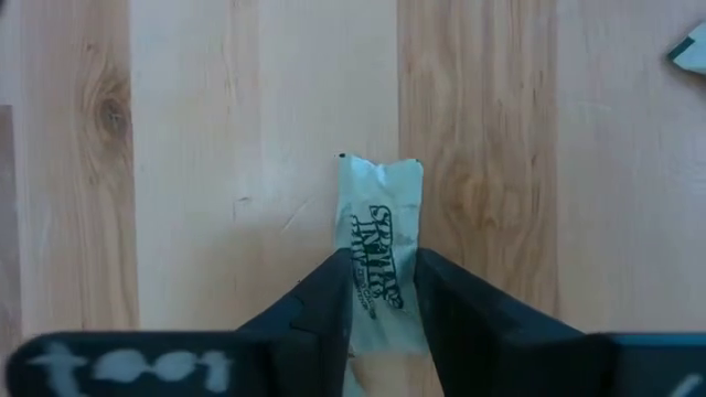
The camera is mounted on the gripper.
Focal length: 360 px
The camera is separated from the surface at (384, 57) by 4.1 inches.
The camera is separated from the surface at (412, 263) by 3.9 inches.
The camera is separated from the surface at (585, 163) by 3.9 inches.
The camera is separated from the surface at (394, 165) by 4.0 inches.
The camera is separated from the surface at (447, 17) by 4.0 inches.
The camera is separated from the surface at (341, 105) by 4.1 inches.
